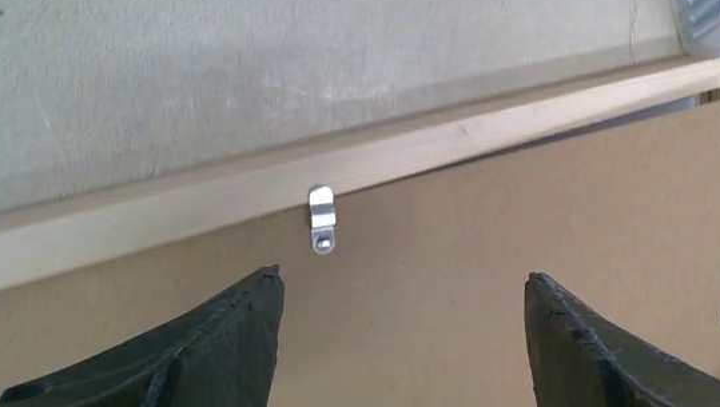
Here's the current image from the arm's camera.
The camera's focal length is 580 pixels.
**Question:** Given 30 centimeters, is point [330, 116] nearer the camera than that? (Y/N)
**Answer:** Y.

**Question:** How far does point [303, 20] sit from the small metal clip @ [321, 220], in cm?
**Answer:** 6.6 centimeters.

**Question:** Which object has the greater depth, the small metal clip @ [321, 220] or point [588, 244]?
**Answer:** Point [588, 244].

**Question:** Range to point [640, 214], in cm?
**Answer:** 23.9 centimeters.

